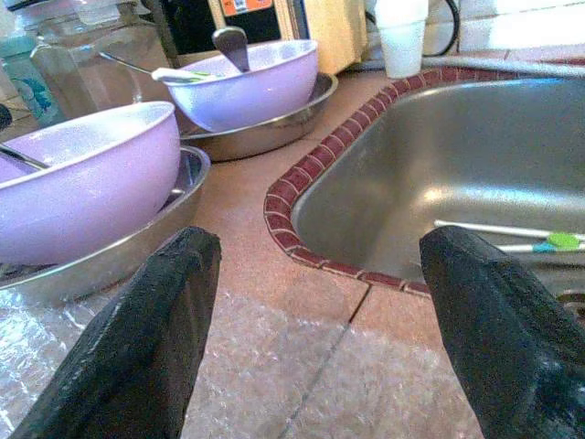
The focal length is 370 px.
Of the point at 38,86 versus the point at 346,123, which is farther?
the point at 38,86

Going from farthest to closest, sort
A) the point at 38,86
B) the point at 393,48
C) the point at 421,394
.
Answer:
the point at 38,86 > the point at 393,48 > the point at 421,394

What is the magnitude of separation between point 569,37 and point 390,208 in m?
0.267

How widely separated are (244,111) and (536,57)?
0.320 meters

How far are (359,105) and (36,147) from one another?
0.923 feet

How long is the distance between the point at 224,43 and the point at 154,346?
0.685ft

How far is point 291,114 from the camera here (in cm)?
28.9

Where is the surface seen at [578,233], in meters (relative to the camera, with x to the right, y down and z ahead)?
(0.294, 0.019, 0.373)

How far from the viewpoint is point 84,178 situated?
0.158 m

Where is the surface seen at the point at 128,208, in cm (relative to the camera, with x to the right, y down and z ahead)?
(-7.9, -0.3, 17.6)

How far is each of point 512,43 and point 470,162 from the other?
14.8 centimetres

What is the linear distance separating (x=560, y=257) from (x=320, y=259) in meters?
0.302

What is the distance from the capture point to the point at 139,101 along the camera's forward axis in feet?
1.337

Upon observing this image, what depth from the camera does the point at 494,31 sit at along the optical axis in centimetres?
42.7

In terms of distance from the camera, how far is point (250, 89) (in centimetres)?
28.4

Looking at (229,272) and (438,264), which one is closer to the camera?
(438,264)

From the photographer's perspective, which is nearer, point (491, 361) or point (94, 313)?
point (491, 361)

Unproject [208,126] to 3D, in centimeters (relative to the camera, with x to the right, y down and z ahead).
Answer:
(-7.0, -7.5, 31.1)

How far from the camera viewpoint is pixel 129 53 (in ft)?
1.279

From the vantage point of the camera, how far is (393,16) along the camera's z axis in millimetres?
375

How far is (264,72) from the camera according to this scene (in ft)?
0.923

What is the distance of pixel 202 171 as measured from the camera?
0.215 metres

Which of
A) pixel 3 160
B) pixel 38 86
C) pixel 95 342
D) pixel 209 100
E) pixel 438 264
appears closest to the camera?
pixel 95 342
